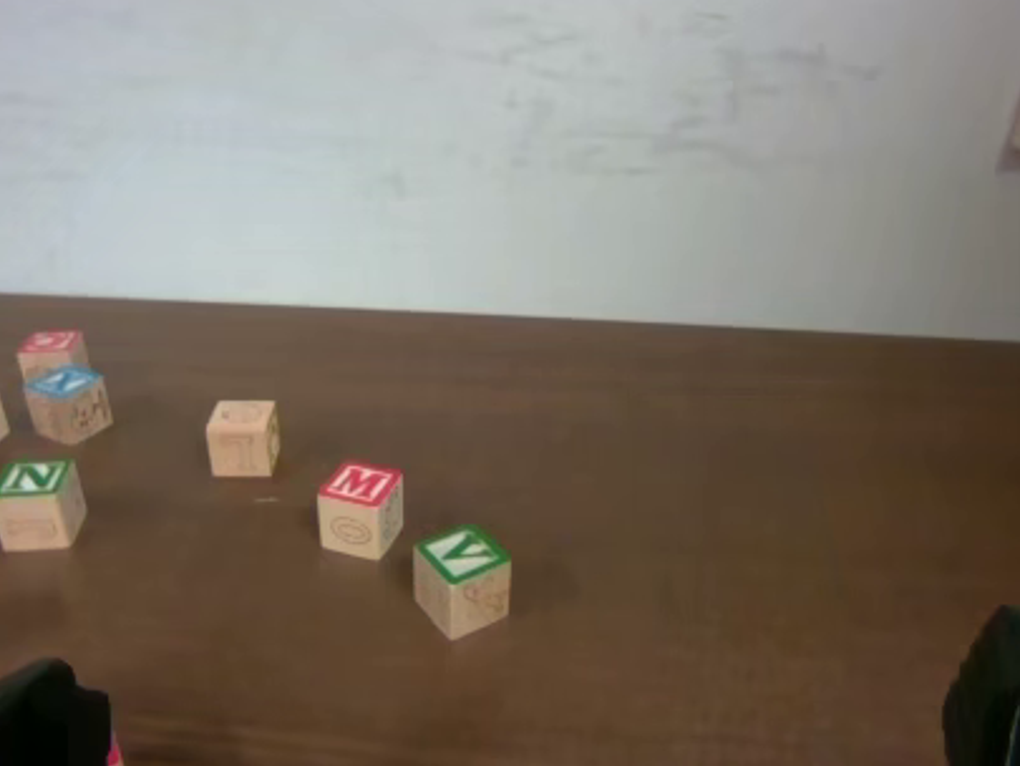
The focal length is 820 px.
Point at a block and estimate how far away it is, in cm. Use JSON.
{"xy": [358, 497], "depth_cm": 37.1}
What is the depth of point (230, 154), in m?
0.58
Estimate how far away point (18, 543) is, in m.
0.37
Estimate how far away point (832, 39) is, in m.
0.53
